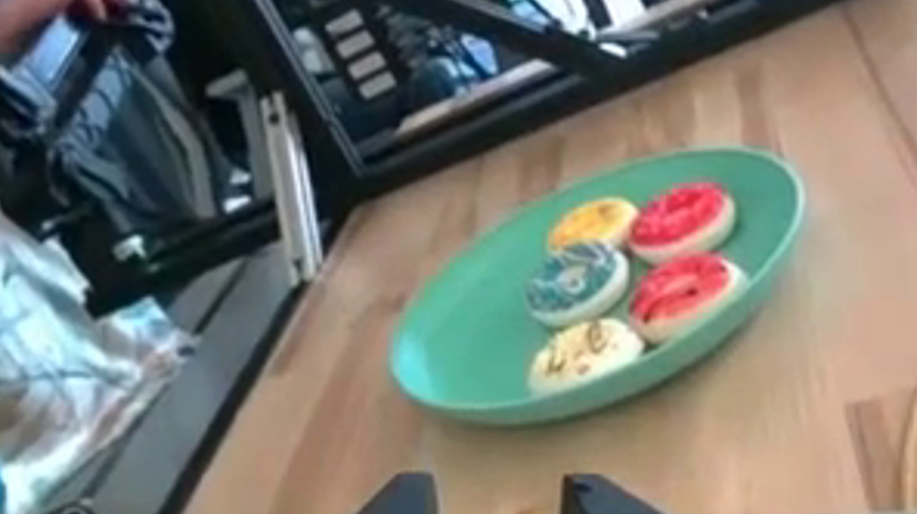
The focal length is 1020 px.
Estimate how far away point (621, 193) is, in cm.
53.4
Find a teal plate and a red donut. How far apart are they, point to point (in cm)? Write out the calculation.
Teal plate: at (469, 332), depth ≈ 49.9 cm
Red donut: at (683, 224), depth ≈ 46.1 cm
Offset across the image ≈ 10.7 cm
Depth offset = 49.9 - 46.1 = 3.8 cm
Straight-line distance = √(offset across the image² + depth offset²) = √(10.7² + 3.8²) = 11.4 cm
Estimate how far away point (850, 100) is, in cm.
52.7
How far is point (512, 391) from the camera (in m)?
0.44
